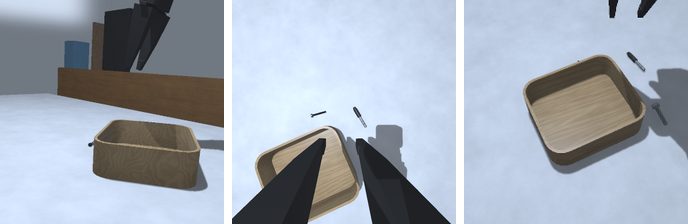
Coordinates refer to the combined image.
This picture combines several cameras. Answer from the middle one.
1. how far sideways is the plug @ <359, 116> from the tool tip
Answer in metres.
0.045 m to the right
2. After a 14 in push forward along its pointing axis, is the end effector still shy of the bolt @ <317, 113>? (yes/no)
no
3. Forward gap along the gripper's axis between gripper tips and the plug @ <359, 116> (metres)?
0.159 m
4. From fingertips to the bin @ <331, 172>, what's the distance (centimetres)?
19.1 cm
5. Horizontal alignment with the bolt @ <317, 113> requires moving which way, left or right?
left
